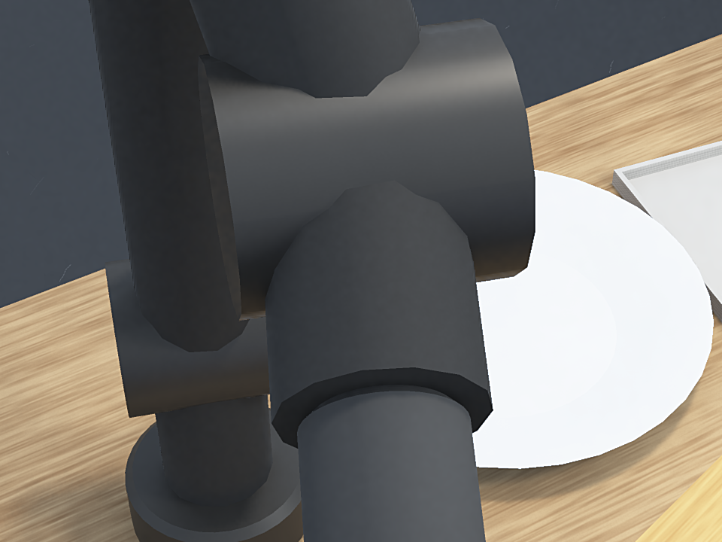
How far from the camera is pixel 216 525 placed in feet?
2.268

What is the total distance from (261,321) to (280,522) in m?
0.119

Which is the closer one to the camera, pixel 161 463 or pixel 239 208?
pixel 239 208

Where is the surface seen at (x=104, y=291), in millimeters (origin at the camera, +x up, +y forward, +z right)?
(-12, 853, -145)

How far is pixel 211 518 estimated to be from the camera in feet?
2.277

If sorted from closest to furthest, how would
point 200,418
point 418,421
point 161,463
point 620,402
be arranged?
point 418,421 < point 200,418 < point 161,463 < point 620,402

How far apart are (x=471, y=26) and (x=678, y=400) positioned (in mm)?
422

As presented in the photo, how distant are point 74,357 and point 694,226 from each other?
1.194 ft

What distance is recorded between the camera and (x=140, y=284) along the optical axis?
597 mm

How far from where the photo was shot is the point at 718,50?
101.7cm

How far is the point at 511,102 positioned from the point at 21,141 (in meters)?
1.667

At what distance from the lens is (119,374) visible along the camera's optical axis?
2.648ft

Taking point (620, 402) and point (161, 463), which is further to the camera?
point (620, 402)

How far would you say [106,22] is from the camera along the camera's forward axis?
46.8 centimetres

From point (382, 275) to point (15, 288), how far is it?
4.821ft

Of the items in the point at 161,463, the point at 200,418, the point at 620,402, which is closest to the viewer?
the point at 200,418

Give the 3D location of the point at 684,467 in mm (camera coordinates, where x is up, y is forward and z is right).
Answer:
(-98, 758, 162)

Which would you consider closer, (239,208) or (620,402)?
(239,208)

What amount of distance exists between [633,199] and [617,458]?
7.60 inches

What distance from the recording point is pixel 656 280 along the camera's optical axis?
834 mm

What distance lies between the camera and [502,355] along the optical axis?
809 millimetres

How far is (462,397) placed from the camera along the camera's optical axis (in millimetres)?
348

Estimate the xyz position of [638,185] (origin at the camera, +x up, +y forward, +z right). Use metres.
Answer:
(0.051, 0.911, 0.168)
